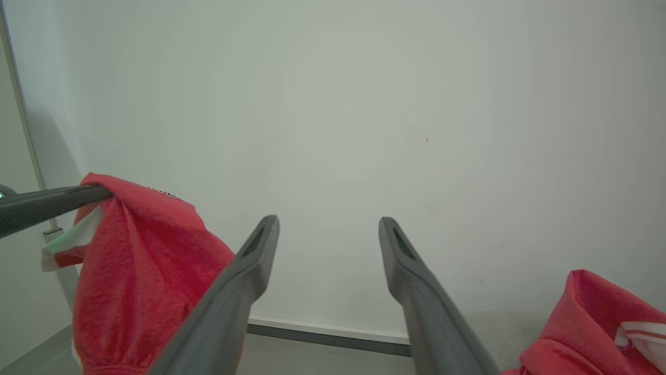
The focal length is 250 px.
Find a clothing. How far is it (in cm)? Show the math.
Position in the image: (139, 240)
Endpoints: (73, 329), (175, 196)
Apparent size = √((175 − 73)² + (329 − 196)²) = 168 px
True size ≈ 13.6 cm
Distance = focal length × true size ÷ apparent size = 250 × 13.6 ÷ 168 = 20.2 cm
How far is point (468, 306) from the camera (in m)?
0.64
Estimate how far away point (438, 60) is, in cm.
50.1
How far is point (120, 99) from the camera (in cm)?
68.2
